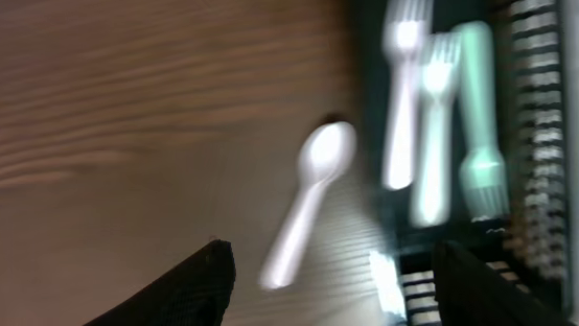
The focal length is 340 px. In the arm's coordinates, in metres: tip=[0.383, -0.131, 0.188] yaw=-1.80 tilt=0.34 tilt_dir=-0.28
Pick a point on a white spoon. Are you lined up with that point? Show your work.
White spoon: at (328, 149)
Going straight down, the gripper lands at: (323, 151)
Error right in the image ≈ 0.004 m
Error up in the image ≈ 0.001 m
Image right, in the arm's axes = (cos(yaw), sin(yaw)) = (cos(-1.80), sin(-1.80)) = (-0.227, -0.974)
Image up, in the arm's axes = (-sin(yaw), cos(yaw)) = (0.974, -0.227)
Move = error right × image right + error up × image up = 0.004 × (-0.227, -0.974) + 0.001 × (0.974, -0.227) = (0.000, -0.004) m
Target = tip + move = (0.383, -0.131) + (0.000, -0.004) = (0.383, -0.135) m
Distance to move = √(0.000² + (-0.004)²) = 0.004 m
Lined up (within 0.02 m)? 0.004 < 0.02, so yes
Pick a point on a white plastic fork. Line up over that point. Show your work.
White plastic fork: at (407, 27)
Going straight down, the gripper lands at: (323, 151)
Error right in the image ≈ 0.066 m
Error up in the image ≈ 0.102 m
Image right, in the arm's axes = (cos(yaw), sin(yaw)) = (cos(-1.80), sin(-1.80)) = (-0.227, -0.974)
Image up, in the arm's axes = (-sin(yaw), cos(yaw)) = (0.974, -0.227)
Move = error right × image right + error up × image up = 0.066 × (-0.227, -0.974) + 0.102 × (0.974, -0.227) = (0.084, -0.087) m
Target = tip + move = (0.383, -0.131) + (0.084, -0.087) = (0.467, -0.218) m
Distance to move = √(0.084² + (-0.087)²) = 0.121 m
Lined up before the move (within 0.02 m)? 0.121 ≥ 0.02, so no
